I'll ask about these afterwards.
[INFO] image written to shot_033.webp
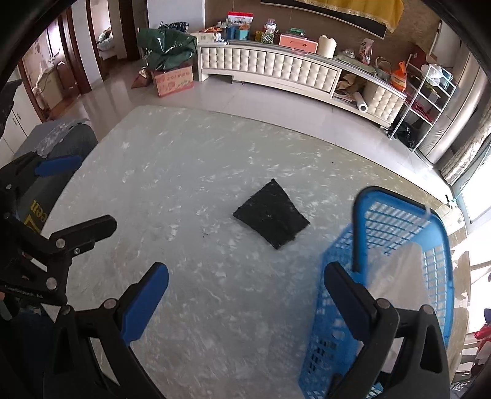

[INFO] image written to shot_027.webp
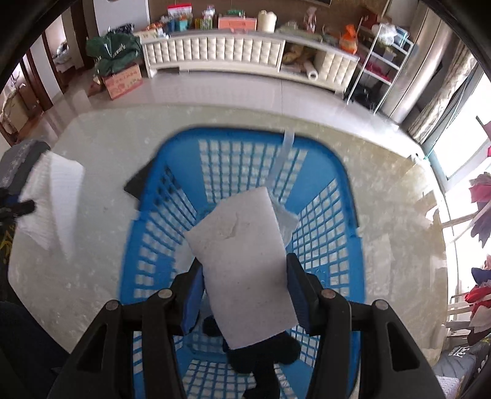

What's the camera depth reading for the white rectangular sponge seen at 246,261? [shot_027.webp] About 4 in.
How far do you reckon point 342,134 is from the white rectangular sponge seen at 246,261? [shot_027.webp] approx 16 in
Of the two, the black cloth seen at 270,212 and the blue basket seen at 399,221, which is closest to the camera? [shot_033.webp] The blue basket.
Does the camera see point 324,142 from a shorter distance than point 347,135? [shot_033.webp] yep
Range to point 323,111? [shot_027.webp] Around 44 in.
